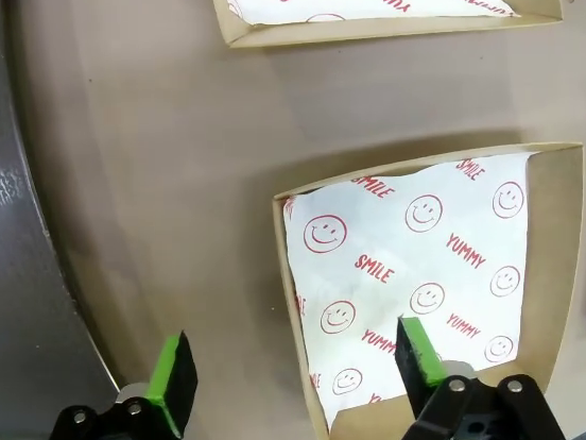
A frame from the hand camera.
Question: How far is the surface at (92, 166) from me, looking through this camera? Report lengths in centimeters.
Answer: 14.8 centimeters.

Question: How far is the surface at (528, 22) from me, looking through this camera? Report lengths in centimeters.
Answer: 12.4 centimeters.

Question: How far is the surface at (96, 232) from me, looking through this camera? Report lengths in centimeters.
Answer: 15.7 centimeters.

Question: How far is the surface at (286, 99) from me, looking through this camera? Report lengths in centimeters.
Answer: 14.4 centimeters.

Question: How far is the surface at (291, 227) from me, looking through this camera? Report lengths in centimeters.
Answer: 16.1 centimeters.

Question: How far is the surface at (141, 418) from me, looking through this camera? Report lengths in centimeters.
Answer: 9.4 centimeters.

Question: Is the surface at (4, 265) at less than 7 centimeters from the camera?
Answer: No.

